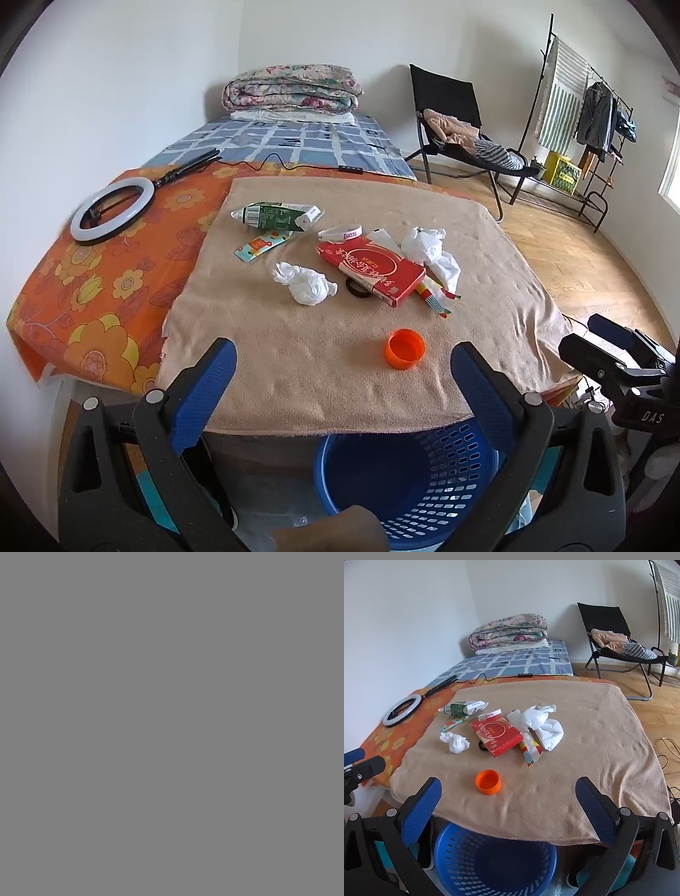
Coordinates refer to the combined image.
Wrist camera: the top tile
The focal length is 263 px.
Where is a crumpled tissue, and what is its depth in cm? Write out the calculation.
Position in the image: (305, 284)
Edge pixels: (273, 272), (327, 296)
Span in pixels = √((327 − 273)² + (296 − 272)²) = 59 px
Real span ≈ 7.5 cm
Depth = focal length × real span / span in pixels = 263 × 7.5 / 59 = 33.4 cm
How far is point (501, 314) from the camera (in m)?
0.368
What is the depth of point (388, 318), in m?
0.336
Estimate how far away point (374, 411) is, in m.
0.245
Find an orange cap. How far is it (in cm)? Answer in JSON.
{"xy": [404, 349], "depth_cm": 30.5}
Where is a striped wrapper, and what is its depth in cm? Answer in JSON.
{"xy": [437, 300], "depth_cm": 36.0}
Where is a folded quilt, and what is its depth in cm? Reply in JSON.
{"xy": [292, 89], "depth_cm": 111.2}
